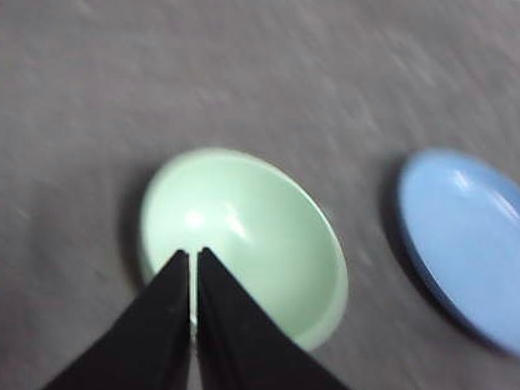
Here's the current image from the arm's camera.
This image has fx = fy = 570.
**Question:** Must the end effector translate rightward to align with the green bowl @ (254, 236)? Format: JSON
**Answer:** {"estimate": true}

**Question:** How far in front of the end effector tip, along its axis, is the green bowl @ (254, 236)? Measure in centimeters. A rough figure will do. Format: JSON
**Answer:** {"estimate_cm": 25}

